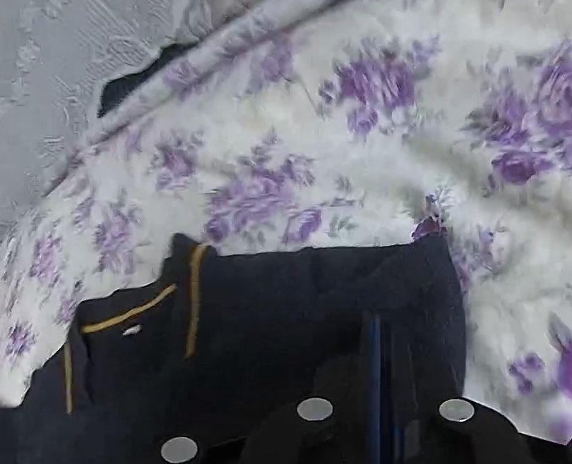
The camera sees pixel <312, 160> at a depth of 0.211 metres.
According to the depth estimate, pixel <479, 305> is 0.118 metres from the camera.
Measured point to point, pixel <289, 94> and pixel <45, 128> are 0.534 metres apart.
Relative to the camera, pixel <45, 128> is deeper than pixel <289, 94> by 0.362 metres.
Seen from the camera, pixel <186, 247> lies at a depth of 0.213 metres.
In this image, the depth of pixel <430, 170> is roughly 0.160 metres.
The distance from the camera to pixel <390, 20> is 0.187 metres.
